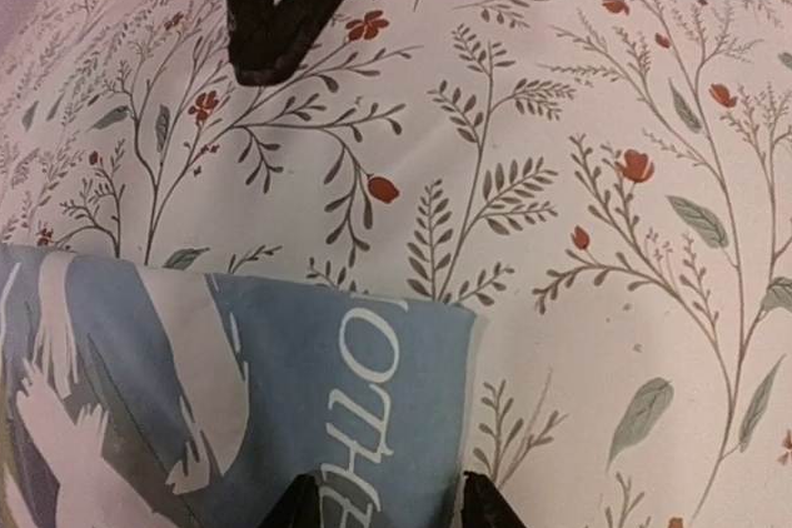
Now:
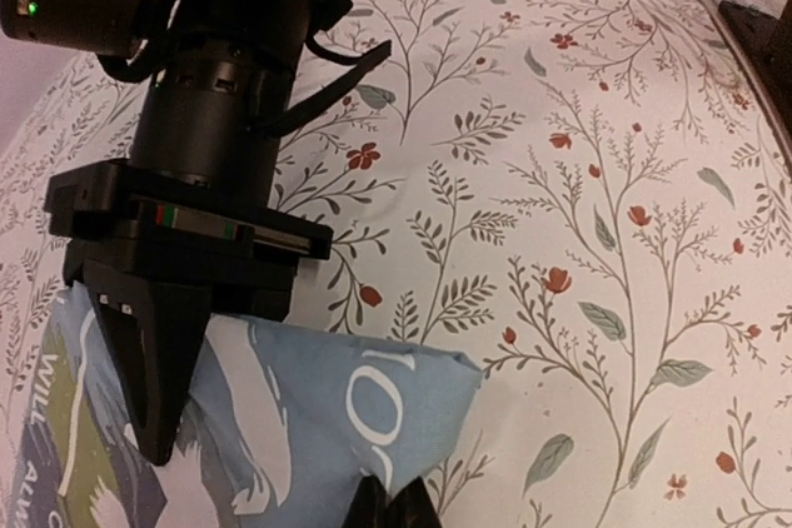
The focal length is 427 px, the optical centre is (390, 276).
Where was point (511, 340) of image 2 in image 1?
[583, 245]
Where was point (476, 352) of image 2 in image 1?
[535, 261]
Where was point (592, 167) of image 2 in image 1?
[659, 36]
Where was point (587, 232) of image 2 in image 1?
[665, 108]
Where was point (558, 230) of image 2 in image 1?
[629, 105]
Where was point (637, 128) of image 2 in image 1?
[702, 1]
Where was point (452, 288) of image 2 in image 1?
[496, 174]
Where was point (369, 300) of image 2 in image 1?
[381, 195]
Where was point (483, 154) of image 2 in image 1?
[522, 17]
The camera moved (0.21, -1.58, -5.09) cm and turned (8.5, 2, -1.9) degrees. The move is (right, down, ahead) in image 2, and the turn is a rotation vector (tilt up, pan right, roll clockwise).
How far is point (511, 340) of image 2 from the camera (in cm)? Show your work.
Match in image 1: (583, 245)
Lens distortion: too large to triangulate
Estimated depth ~ 16.4 cm
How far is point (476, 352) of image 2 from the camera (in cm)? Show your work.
Match in image 1: (535, 261)
Lens distortion: small
With the camera's turn undone = (535, 261) rotated by (-8.5, -2, 1.9) degrees = (519, 329)
Parallax in x = 519 - 476 = 43 px
Pixels from centre = 519 - 390 = 129 px
Depth = (focal length * move right - pixels from centre * move ahead) / parallax = (427 * 0.21 - 129 * (-5.09)) / 43 = (89.67 - (-656.61)) / 43 = 746.28 / 43 = 17.4 cm
